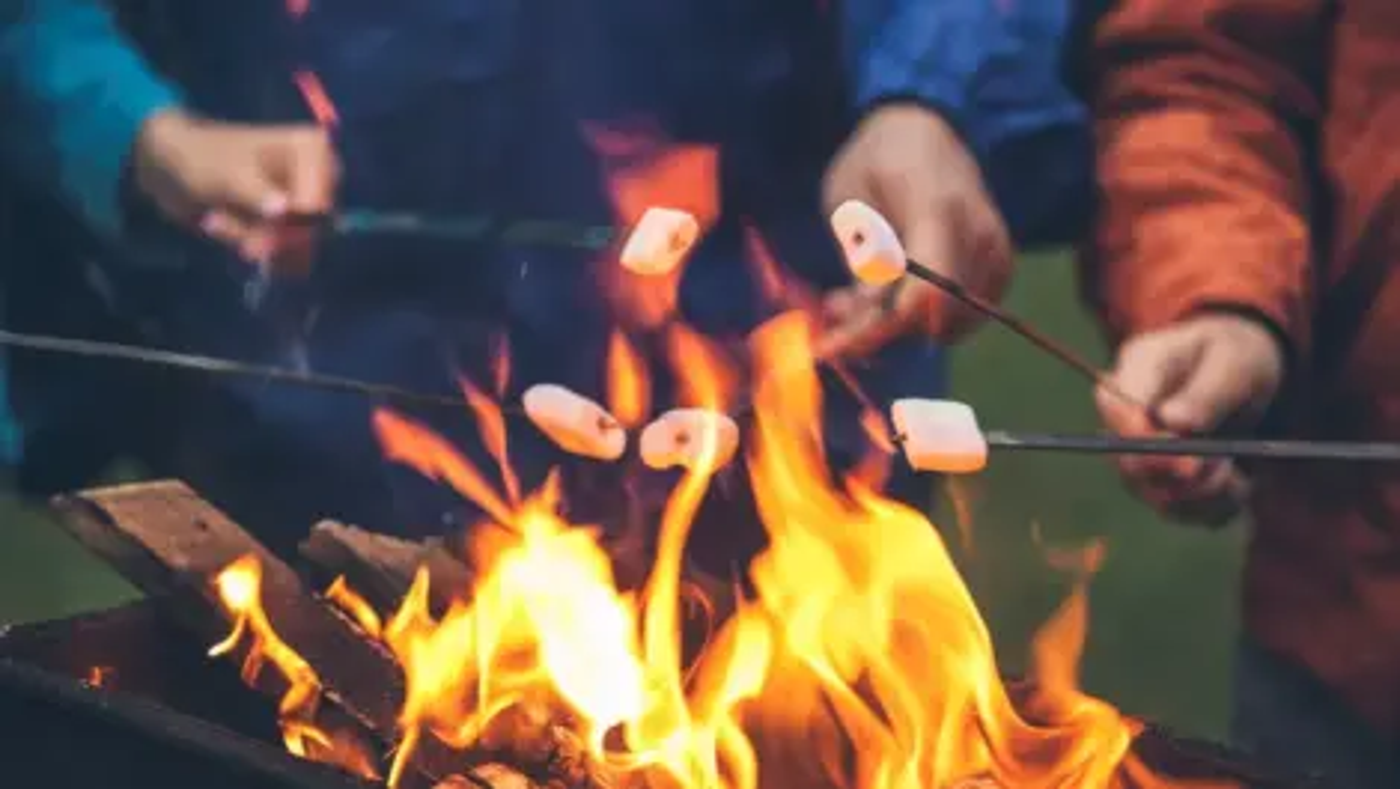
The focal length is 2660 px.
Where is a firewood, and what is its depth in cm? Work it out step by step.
Location: (385, 567)
Endpoints: (302, 543), (469, 588)
Apparent size = sqrt((469 - 302)^2 + (588 - 543)^2) = 173 px
Physical size: about 8.5 cm
Depth = focal length * physical size / apparent size = 2660 * 8.5 / 173 = 130.7 cm
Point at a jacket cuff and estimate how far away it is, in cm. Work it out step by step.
Location: (111, 153)
Endpoints: (84, 218), (141, 81)
Apparent size = sqrt((141 - 84)^2 + (218 - 81)^2) = 148 px
Physical size: about 8.5 cm
Depth = focal length * physical size / apparent size = 2660 * 8.5 / 148 = 152.8 cm
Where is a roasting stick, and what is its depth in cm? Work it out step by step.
Location: (510, 227)
Endpoints: (287, 221), (698, 233)
Apparent size = sqrt((698 - 287)^2 + (233 - 221)^2) = 411 px
Physical size: about 22.9 cm
Depth = focal length * physical size / apparent size = 2660 * 22.9 / 411 = 148.2 cm
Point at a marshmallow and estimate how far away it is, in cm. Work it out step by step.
Location: (576, 424)
Endpoints: (525, 394), (624, 451)
Apparent size = sqrt((624 - 525)^2 + (451 - 394)^2) = 114 px
Physical size: about 5.3 cm
Depth = focal length * physical size / apparent size = 2660 * 5.3 / 114 = 123.7 cm
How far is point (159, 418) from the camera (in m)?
1.66
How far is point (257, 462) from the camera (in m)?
1.58
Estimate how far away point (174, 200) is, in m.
1.49
